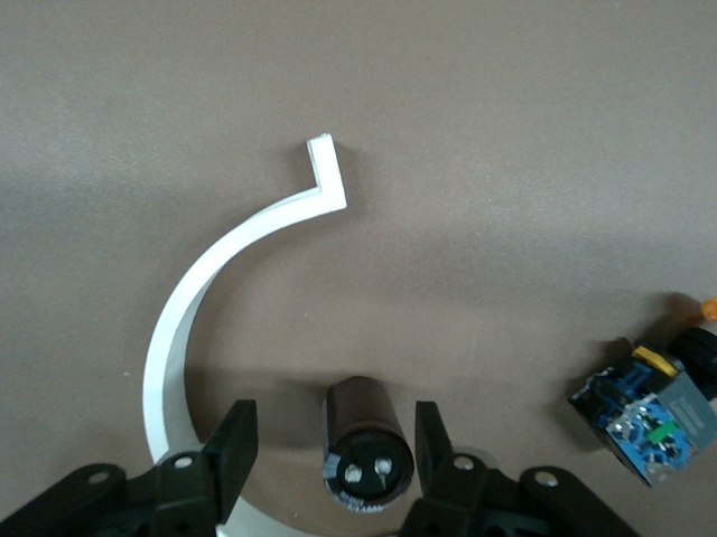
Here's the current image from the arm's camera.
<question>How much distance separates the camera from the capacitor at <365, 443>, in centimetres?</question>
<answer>approx. 13.6 cm</answer>
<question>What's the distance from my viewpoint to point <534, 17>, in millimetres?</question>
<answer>approx. 170 mm</answer>
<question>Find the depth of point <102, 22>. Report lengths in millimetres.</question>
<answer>approx. 156 mm</answer>
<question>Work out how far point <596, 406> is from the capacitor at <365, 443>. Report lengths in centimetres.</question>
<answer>approx. 10.9 cm</answer>
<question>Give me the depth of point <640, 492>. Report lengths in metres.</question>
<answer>approx. 0.205 m</answer>
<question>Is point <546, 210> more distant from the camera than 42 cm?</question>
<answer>no</answer>
